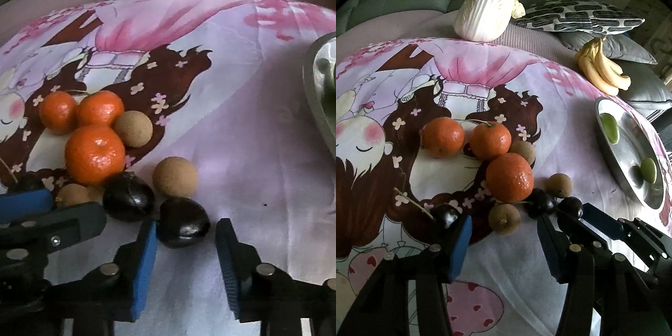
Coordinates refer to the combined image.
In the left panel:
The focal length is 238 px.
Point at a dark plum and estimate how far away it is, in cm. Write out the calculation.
Pixel: (181, 218)
Edge pixels: (158, 219), (209, 227)
Apparent span = √((209 − 158)² + (227 − 219)²) = 52 px
Physical span ≈ 2.8 cm
Depth = focal length × physical span / apparent span = 238 × 2.8 / 52 = 12.8 cm
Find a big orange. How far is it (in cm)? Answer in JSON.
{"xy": [94, 154], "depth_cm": 13.7}
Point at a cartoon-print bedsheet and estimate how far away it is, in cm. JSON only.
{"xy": [257, 137], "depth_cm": 15.3}
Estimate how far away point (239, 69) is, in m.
0.188
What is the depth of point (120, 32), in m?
0.257
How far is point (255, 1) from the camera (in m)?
0.255
